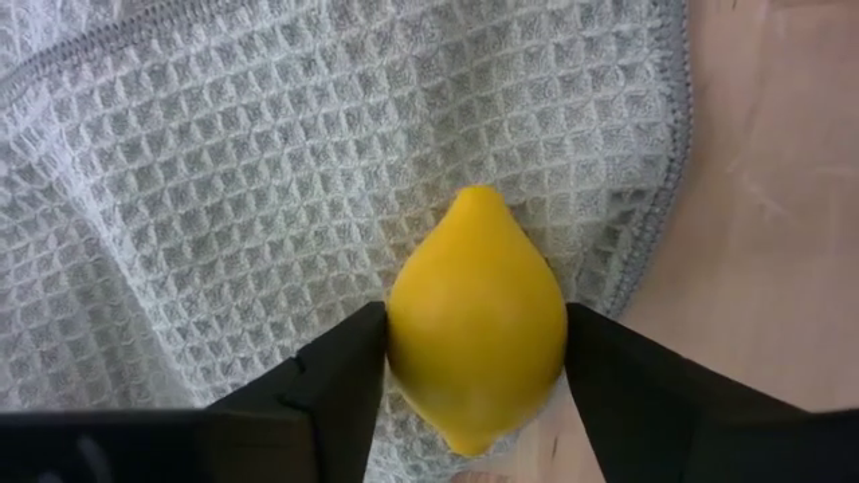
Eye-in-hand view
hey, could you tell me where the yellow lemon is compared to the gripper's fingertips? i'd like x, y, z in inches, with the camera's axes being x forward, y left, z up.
(-0.8, 0.0, 0.1)

